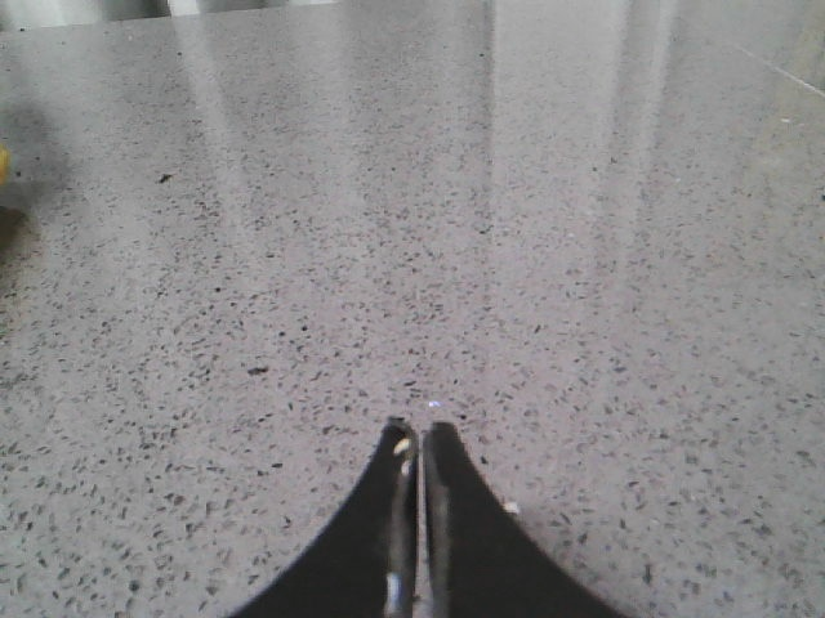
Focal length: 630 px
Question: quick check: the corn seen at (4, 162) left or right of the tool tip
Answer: The corn seen at (4, 162) lies to the gripper's left.

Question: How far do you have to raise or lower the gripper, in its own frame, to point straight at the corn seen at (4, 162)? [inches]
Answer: On the wrist cam picture, the corn seen at (4, 162) is away from where the fingers aim, vertically, by 1.0 inches up.

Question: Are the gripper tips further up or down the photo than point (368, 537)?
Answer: In the photo, the gripper tips appear further up.

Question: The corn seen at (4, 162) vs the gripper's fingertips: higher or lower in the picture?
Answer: The corn seen at (4, 162) is higher in the picture.

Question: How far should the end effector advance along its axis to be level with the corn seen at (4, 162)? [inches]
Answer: The forward distance from the fingertips along the gripper's pointing direction to the corn seen at (4, 162) is 7.7 inches.

